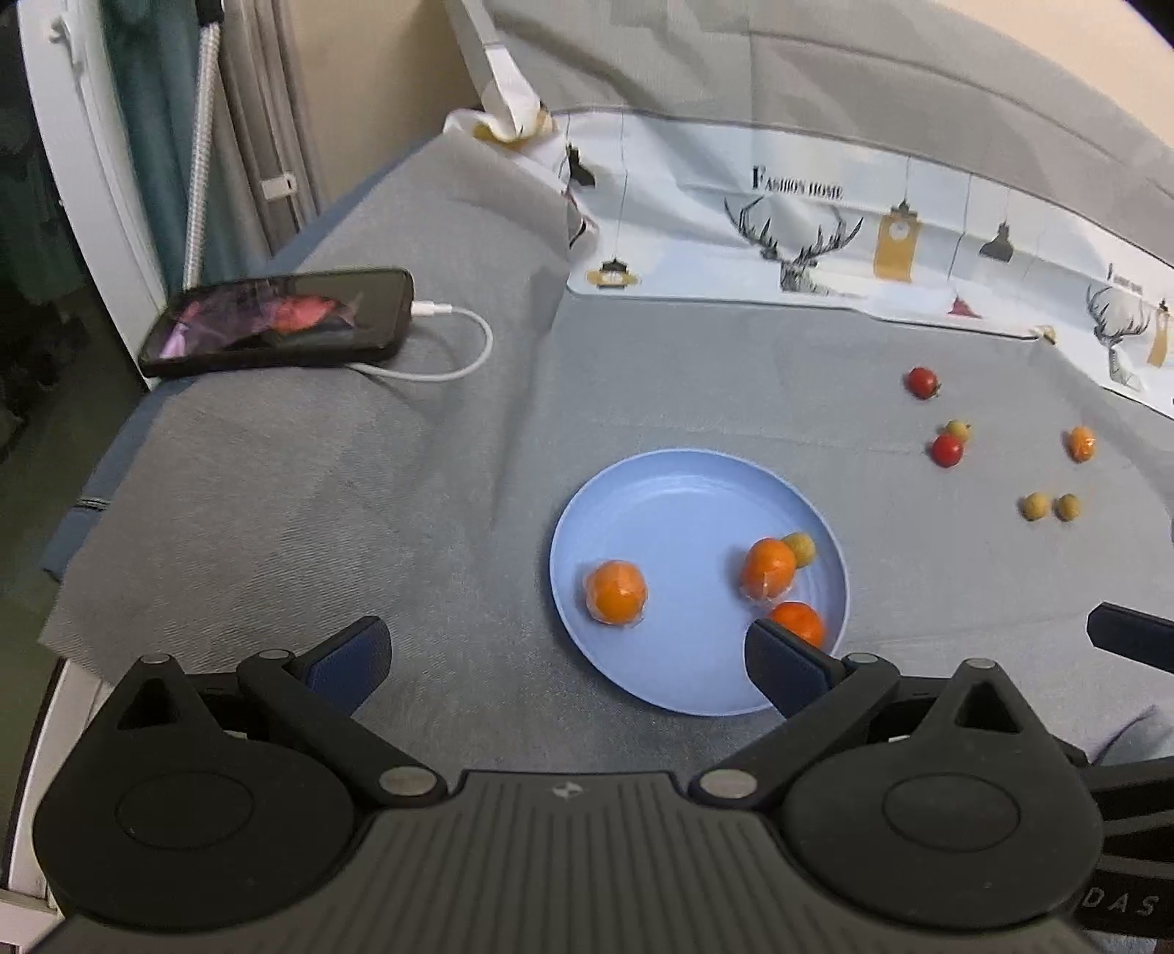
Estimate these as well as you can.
By my estimate, the red tomato @ 923,382 is 46.4 cm from the camera.
The depth of the bright orange round fruit @ 613,588 is 30.7 cm.
The width of the bright orange round fruit @ 613,588 is 3.6 cm.
The yellow fruit @ 800,544 is at a depth of 34.0 cm.
